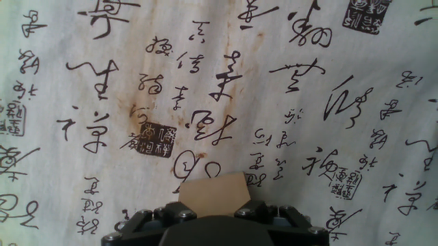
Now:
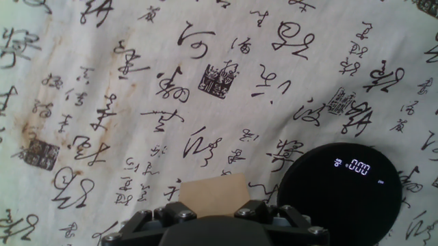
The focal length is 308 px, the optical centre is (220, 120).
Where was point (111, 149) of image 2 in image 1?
[237, 121]
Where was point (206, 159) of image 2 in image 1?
[352, 118]
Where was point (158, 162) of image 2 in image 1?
[294, 130]
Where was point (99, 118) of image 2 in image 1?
[220, 85]
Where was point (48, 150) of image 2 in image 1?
[163, 134]
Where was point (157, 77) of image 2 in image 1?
[289, 19]
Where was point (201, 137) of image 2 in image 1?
[346, 91]
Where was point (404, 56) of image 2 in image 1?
out of view
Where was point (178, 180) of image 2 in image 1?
[319, 149]
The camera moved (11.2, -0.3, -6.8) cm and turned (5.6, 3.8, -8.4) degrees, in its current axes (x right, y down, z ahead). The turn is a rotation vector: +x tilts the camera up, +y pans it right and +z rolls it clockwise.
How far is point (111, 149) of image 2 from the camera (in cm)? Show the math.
Match in image 1: (237, 121)
Lens distortion: small
With the camera's turn undone = (237, 121) rotated by (-5.6, -3.8, 8.4) degrees = (214, 152)
Shift in x = 214 - 111 = 103 px
Pixels from centre = 214 - 220 = -6 px
Depth = (focal length * move right - pixels from centre * move ahead) / shift = (308 * 11.2 - (-6) * (-6.8)) / 103 = (3449.6 - 40.8) / 103 = 3408.8 / 103 = 33.1 cm
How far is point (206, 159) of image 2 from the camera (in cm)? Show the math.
Match in image 1: (352, 118)
Lens distortion: small
With the camera's turn undone = (352, 118) rotated by (-5.6, -3.8, 8.4) degrees = (326, 165)
Shift in x = 326 - 206 = 120 px
Pixels from centre = 326 - 220 = 106 px
Depth = (focal length * move right - pixels from centre * move ahead) / shift = (308 * 11.2 - 106 * (-6.8)) / 120 = (3449.6 - (-720.8)) / 120 = 4170.4 / 120 = 34.8 cm
